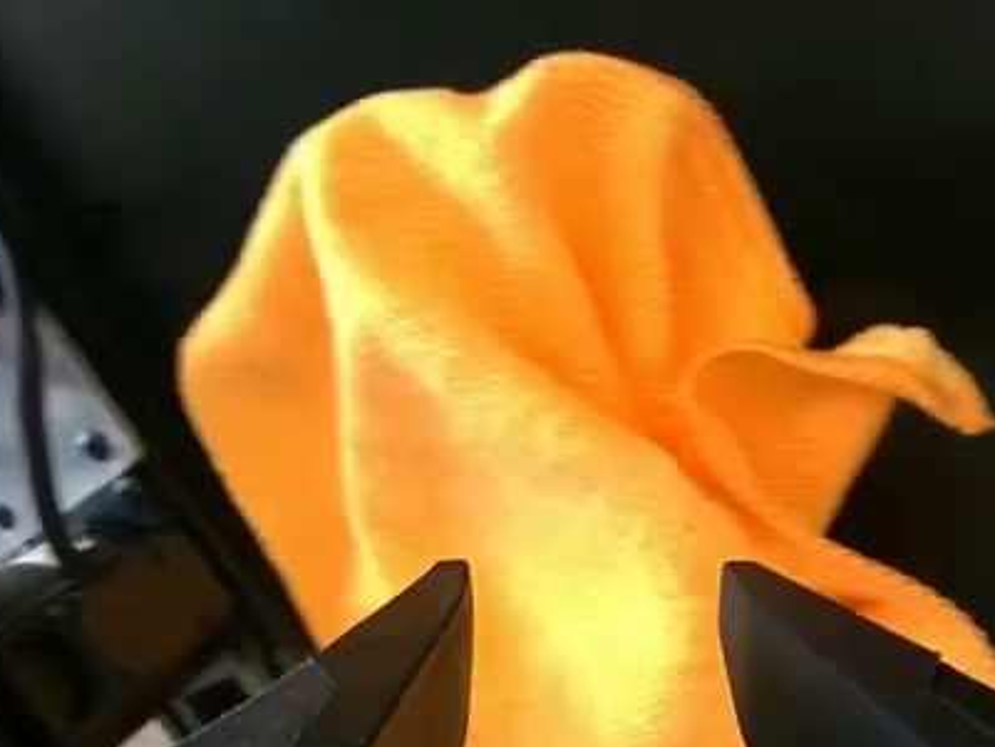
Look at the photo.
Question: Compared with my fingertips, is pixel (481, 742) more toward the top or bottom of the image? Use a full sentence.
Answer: Pixel (481, 742) is nearer the bottom of the image than the fingertips.

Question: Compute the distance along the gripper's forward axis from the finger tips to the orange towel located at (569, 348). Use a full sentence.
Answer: Projected onto the approach axis, the distance from the fingertips to the orange towel located at (569, 348) comes to 56mm.

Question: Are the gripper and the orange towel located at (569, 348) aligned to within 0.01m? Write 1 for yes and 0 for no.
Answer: 0

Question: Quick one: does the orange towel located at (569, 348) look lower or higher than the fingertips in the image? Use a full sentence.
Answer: In the image, the orange towel located at (569, 348) appears higher than the fingertips.

